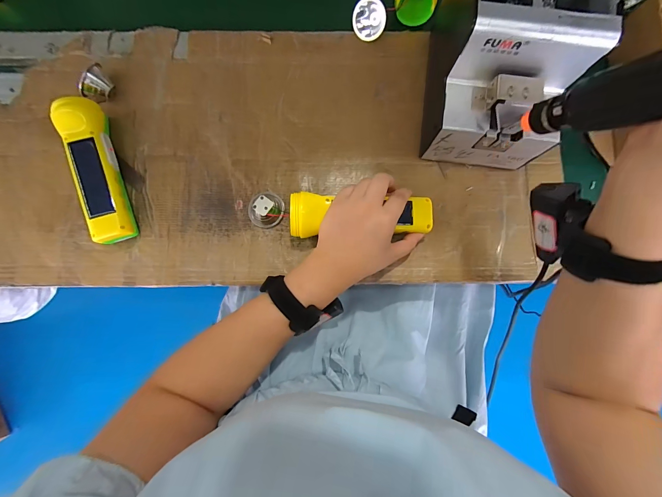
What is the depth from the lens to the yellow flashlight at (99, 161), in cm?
36.0
